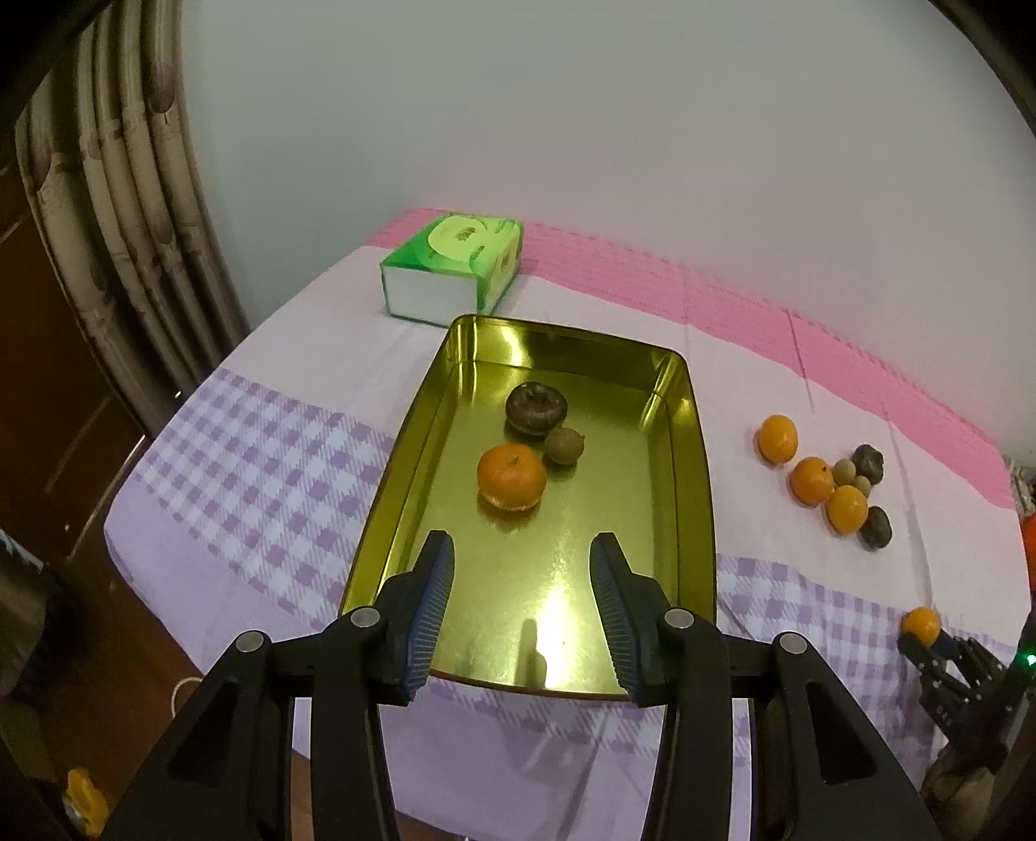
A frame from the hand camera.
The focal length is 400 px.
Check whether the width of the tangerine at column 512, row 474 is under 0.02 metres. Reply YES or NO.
NO.

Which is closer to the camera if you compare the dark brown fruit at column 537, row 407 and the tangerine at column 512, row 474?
The tangerine.

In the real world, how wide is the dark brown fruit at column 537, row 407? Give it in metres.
Approximately 0.041 metres.

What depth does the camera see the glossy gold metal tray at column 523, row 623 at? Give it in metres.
Approximately 0.206 metres.

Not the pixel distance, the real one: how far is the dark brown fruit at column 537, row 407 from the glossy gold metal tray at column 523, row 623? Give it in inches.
Approximately 5.5 inches.

